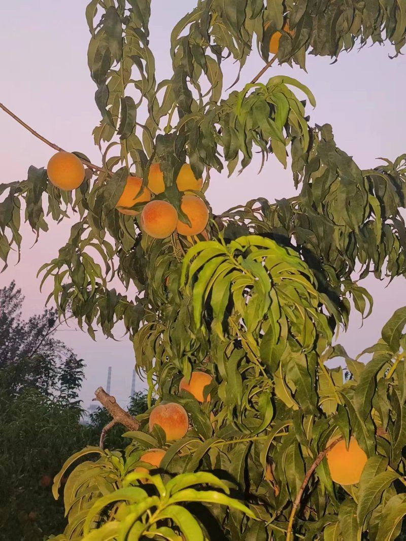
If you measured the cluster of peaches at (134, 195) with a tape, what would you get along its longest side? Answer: 1.2 feet or so.
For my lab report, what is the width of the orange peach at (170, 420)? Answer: Roughly 0.2 feet.
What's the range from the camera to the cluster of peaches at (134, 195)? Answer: Its depth is about 5.9 feet.
